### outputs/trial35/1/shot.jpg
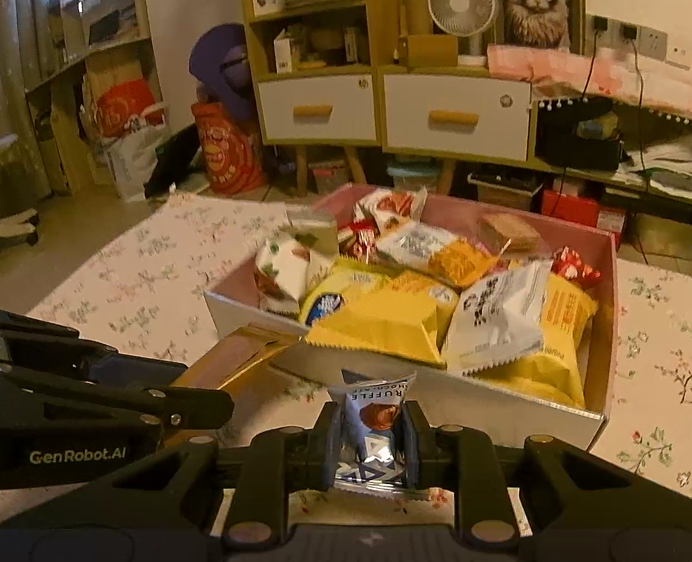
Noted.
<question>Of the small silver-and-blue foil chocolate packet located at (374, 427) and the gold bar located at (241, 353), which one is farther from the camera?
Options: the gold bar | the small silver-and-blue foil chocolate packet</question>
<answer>the gold bar</answer>
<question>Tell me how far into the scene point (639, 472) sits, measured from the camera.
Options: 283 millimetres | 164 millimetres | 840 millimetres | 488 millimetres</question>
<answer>164 millimetres</answer>
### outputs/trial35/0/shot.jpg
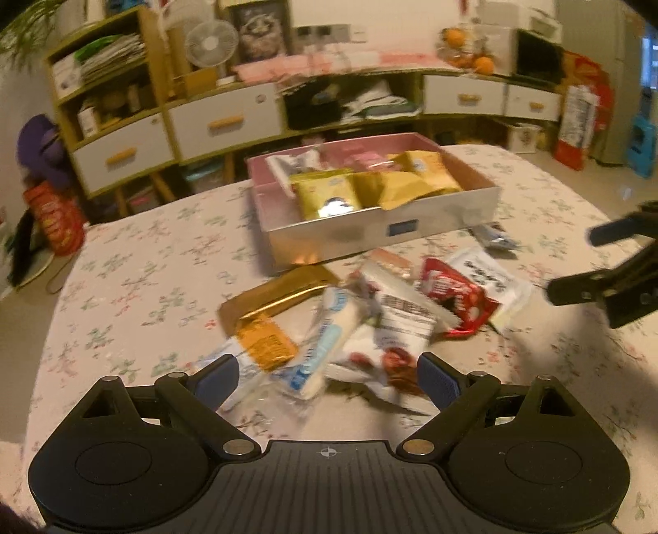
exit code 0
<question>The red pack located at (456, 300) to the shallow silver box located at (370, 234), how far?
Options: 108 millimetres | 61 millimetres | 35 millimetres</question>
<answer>108 millimetres</answer>
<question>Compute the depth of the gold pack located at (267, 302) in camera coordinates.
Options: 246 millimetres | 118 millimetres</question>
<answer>246 millimetres</answer>
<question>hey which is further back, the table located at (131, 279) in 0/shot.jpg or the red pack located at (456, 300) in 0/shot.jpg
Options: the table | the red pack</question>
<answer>the table</answer>
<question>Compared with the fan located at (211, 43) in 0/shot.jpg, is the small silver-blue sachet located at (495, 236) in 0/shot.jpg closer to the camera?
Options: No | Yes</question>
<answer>Yes</answer>
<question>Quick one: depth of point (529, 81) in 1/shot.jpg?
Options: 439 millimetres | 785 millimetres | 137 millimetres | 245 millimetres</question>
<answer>785 millimetres</answer>
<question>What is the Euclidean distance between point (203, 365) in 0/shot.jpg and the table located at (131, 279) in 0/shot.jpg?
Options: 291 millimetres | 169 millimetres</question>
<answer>169 millimetres</answer>
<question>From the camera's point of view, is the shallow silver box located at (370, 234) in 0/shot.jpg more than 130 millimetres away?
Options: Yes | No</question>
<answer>Yes</answer>
